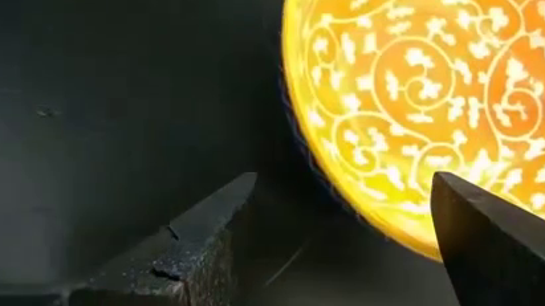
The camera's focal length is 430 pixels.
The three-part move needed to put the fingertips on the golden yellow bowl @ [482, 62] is 0.052 m right, 0.020 m up and 0.064 m forward.
